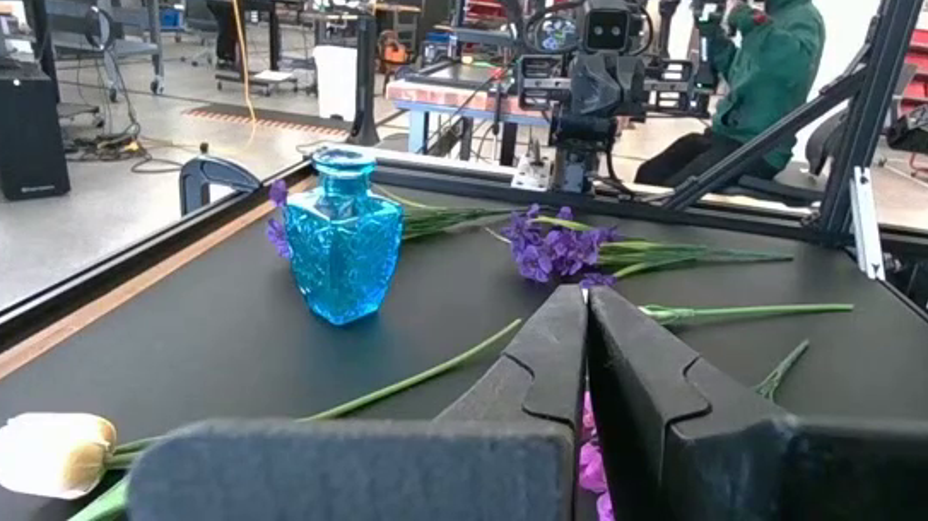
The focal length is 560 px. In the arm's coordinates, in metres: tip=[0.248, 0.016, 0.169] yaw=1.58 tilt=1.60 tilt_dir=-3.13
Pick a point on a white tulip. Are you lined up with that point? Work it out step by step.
White tulip: at (50, 450)
Going straight down, the gripper lands: below the picture
Offset right in the picture ≈ -0.234 m
Offset up in the picture ≈ 0.120 m
Picture right, in the arm's axes = (cos(yaw), sin(yaw)) = (cos(1.58), sin(1.58)) = (-0.009, 1.000)
Picture up, in the arm's axes = (-sin(yaw), cos(yaw)) = (-1.000, -0.009)
Move = offset right × picture right + offset up × picture up = -0.234 × (-0.009, 1.000) + 0.120 × (-1.000, -0.009) = (-0.118, -0.235) m
Target = tip + move = (0.248, 0.016) + (-0.118, -0.235) = (0.130, -0.219) m
Distance to move = √((-0.118)² + (-0.235)²) = 0.263 m
Lined up (within 0.02 m)? 0.263 ≥ 0.02, so no
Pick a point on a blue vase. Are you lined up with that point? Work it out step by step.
Blue vase: at (342, 222)
Going straight down, the gripper lands: below the picture
Offset right in the picture ≈ -0.150 m
Offset up in the picture ≈ 0.297 m
Picture right, in the arm's axes = (cos(yaw), sin(yaw)) = (cos(1.58), sin(1.58)) = (-0.009, 1.000)
Picture up, in the arm's axes = (-sin(yaw), cos(yaw)) = (-1.000, -0.009)
Move = offset right × picture right + offset up × picture up = -0.150 × (-0.009, 1.000) + 0.297 × (-1.000, -0.009) = (-0.296, -0.153) m
Target = tip + move = (0.248, 0.016) + (-0.296, -0.153) = (-0.048, -0.137) m
Distance to move = √((-0.296)² + (-0.153)²) = 0.333 m
Lined up (within 0.02 m)? 0.333 ≥ 0.02, so no
